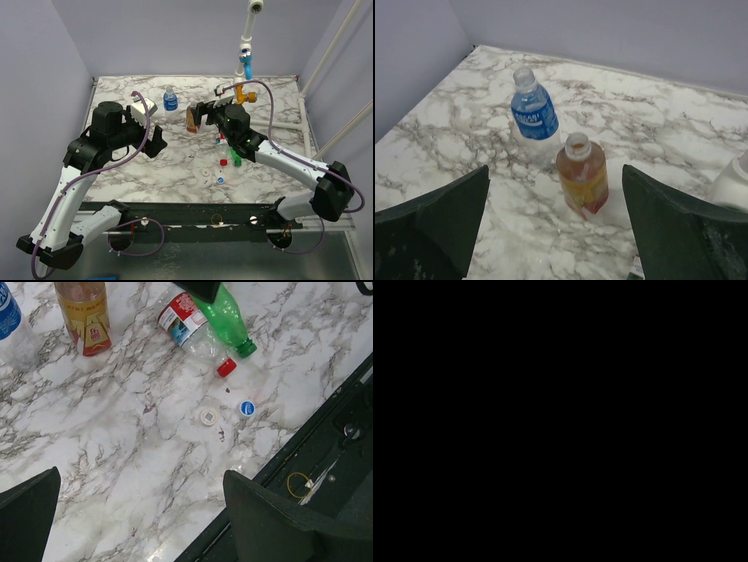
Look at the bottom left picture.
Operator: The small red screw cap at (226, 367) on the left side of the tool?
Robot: no
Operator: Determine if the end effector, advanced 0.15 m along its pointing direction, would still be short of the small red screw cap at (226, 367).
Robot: yes
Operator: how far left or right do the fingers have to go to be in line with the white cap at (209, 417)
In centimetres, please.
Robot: right 10 cm
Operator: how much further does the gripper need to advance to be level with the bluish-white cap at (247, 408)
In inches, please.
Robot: 11 in
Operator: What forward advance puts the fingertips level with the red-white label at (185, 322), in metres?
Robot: 0.35 m
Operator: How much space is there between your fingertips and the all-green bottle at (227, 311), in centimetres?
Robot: 42 cm
